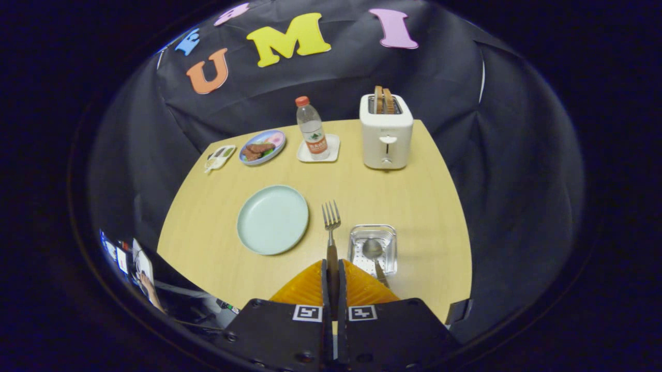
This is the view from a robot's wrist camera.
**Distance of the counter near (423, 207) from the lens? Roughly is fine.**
Estimated at 14 inches.

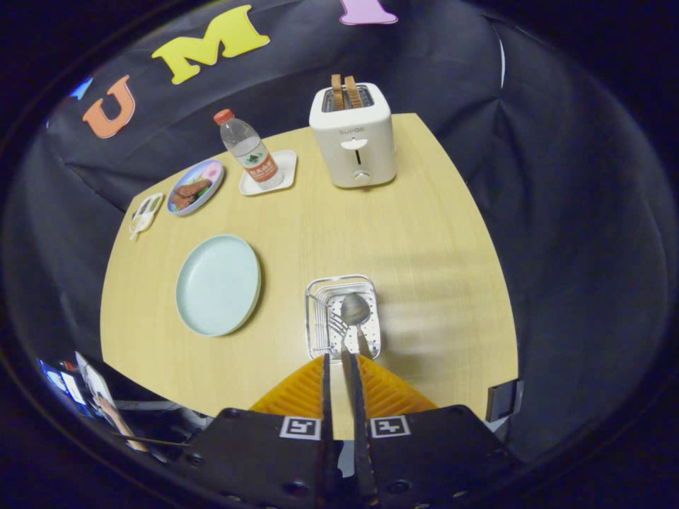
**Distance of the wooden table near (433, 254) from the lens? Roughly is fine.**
Estimated at 13 inches.

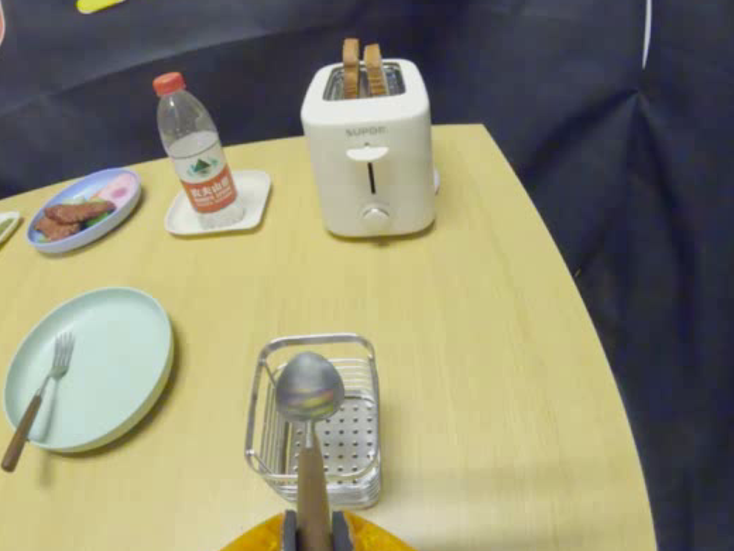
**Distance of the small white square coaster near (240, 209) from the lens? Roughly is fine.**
Estimated at 22 inches.

